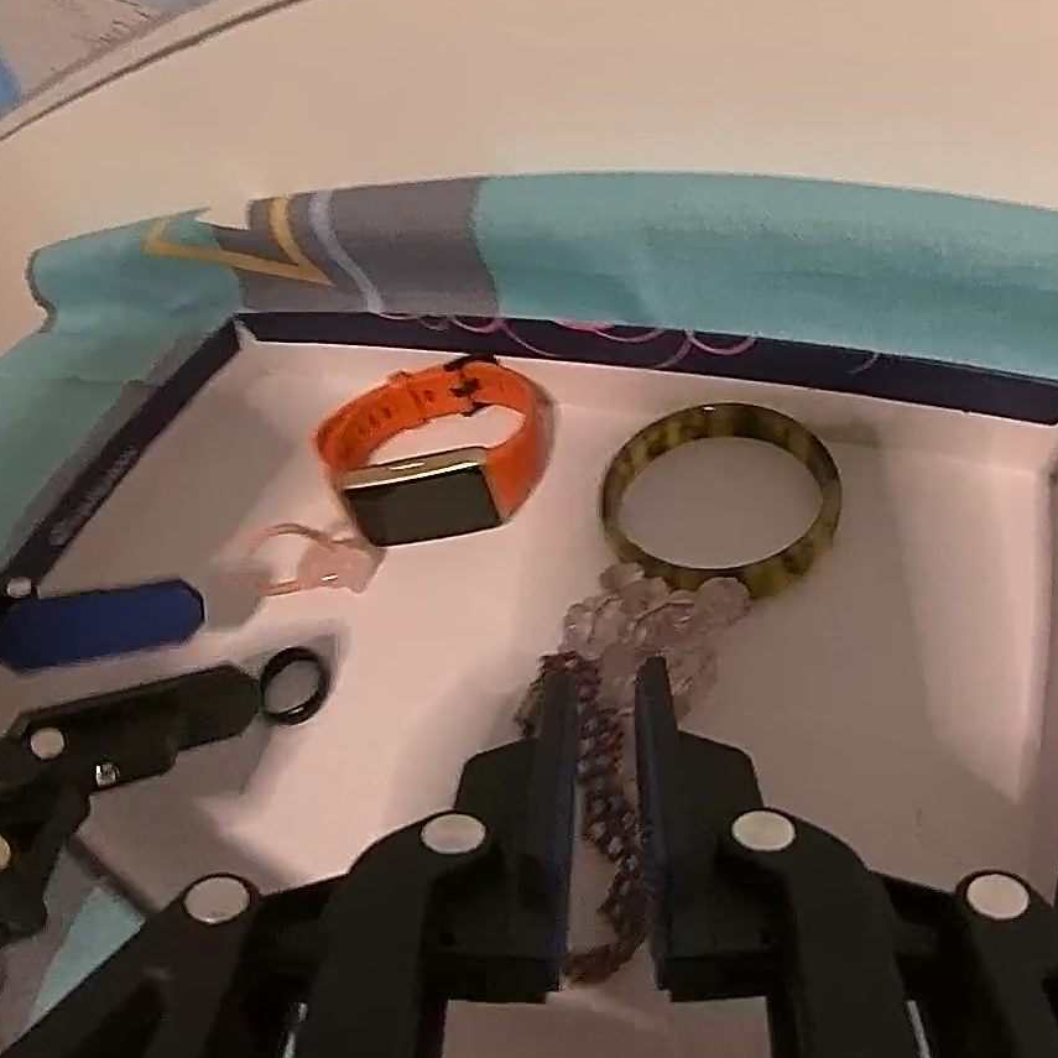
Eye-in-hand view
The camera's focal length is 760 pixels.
Tell me the distance from the viewpoint to the orange watch. Answer: about 19.5 cm
In the real world, how wide is the orange watch? Answer: about 6.1 cm
